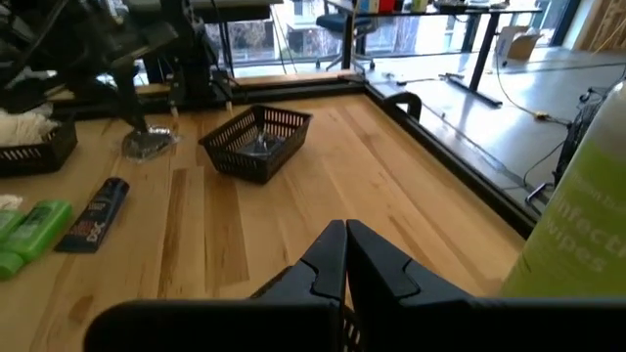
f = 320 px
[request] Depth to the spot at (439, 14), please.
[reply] 226.0 cm
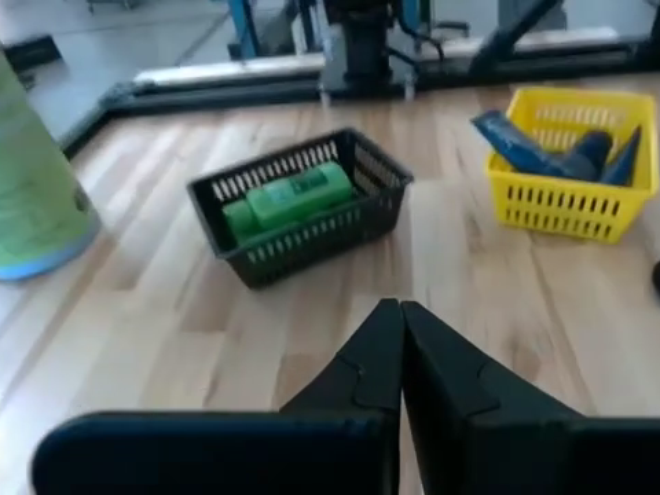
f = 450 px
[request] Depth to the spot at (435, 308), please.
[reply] 30.3 cm
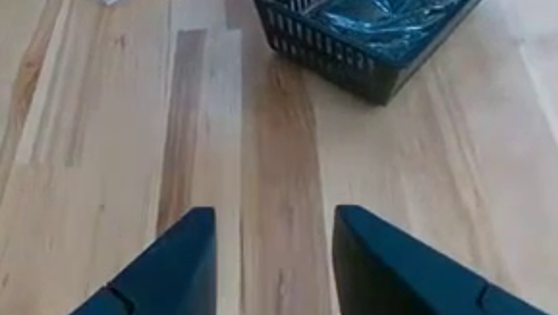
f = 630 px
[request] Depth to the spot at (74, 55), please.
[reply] 40.4 cm
